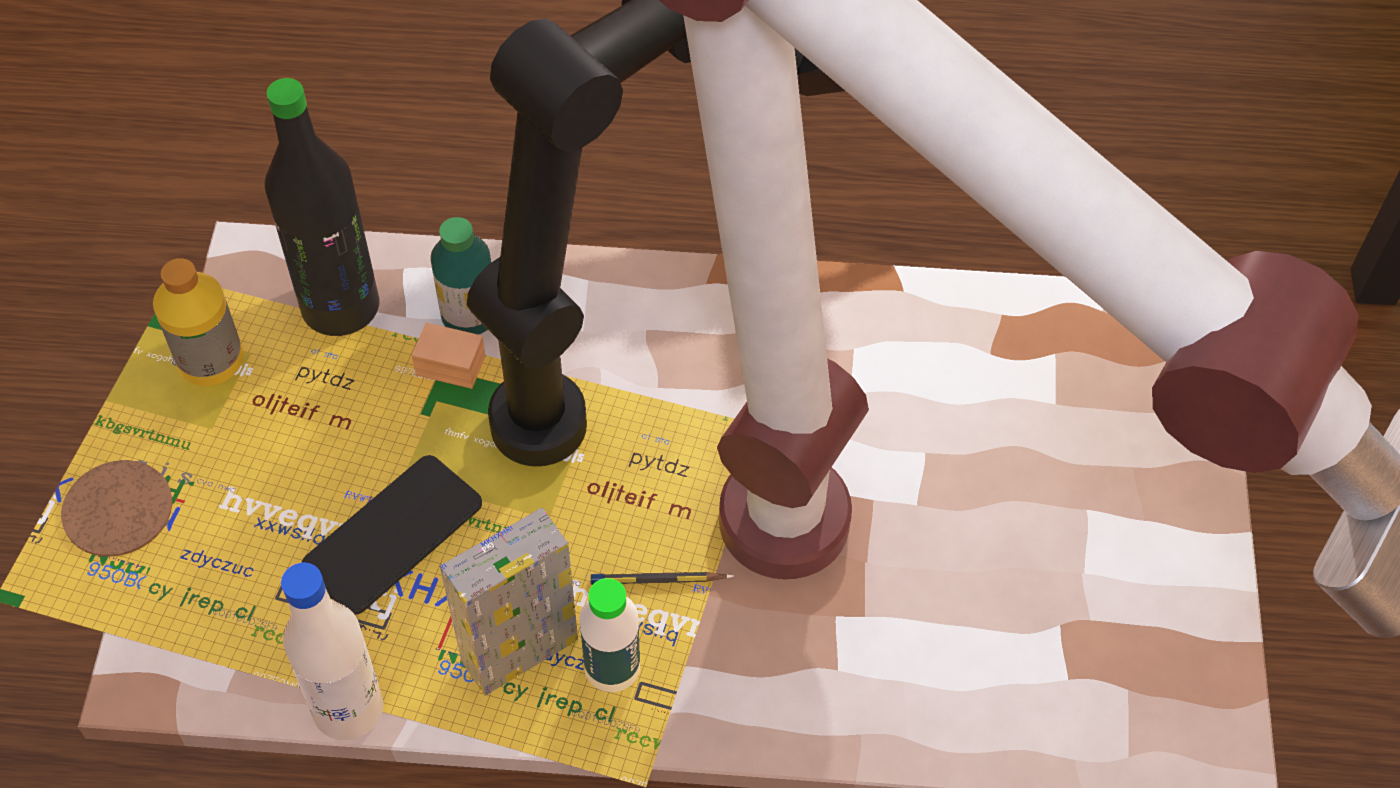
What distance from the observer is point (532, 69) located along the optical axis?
1.35 metres

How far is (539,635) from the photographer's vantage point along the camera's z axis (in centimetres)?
155.1

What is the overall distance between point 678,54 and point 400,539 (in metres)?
0.50

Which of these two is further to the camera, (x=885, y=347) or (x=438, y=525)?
(x=885, y=347)

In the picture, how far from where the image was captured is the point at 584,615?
1.50m

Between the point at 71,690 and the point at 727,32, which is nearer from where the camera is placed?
the point at 727,32

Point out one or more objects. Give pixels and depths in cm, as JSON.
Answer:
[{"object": "pencil", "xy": [660, 577], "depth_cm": 162.9}]

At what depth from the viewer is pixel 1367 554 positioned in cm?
113.9

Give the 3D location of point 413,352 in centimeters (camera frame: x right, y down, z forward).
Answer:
(-26.6, -3.9, 172.6)

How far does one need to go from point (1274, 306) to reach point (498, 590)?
25.51 inches

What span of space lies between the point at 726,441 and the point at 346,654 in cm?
34.4

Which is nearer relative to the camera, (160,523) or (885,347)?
(160,523)

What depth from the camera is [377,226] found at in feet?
8.56

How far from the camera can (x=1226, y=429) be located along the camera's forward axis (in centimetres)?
108.5

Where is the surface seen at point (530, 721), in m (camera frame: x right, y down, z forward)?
(-0.142, 0.275, 1.564)

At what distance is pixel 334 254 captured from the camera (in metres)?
1.68

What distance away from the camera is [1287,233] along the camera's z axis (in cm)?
261.8

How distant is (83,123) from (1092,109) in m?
1.48
